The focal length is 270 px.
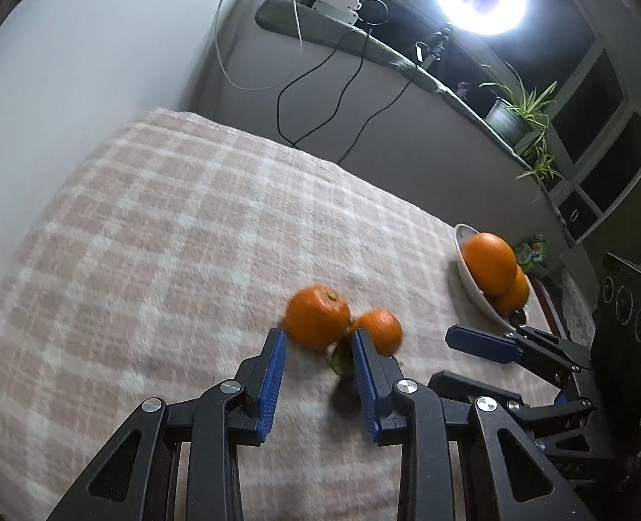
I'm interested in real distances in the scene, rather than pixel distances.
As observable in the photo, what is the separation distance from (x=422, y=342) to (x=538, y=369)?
0.346 ft

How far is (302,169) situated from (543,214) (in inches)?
38.98

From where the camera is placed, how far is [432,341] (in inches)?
8.65

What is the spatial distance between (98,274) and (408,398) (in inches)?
6.61

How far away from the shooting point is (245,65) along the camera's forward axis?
427 mm

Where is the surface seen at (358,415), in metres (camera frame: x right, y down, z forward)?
(0.023, 0.096, 0.144)

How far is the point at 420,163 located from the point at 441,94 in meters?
0.195

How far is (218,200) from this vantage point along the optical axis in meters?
0.201

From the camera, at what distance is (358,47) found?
1.333 ft

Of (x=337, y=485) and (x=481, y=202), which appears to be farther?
(x=481, y=202)

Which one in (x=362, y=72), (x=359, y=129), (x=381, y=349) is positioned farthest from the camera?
(x=359, y=129)

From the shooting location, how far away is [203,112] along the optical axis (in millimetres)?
498

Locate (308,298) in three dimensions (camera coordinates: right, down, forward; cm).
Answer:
(-0.7, 2.1, 15.2)

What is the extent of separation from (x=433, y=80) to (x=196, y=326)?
634mm

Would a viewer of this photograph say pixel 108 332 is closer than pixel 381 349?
Yes

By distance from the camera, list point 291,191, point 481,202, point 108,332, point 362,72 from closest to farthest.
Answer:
point 108,332
point 291,191
point 362,72
point 481,202

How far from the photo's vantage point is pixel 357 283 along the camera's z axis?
219mm

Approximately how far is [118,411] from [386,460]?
0.154 m

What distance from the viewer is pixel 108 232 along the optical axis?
13.5 centimetres

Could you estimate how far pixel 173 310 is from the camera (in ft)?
0.433

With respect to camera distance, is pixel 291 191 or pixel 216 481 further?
pixel 291 191

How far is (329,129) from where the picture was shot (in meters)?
0.544

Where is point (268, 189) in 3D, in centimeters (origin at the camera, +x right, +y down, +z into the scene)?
(-4.8, -6.5, 23.7)
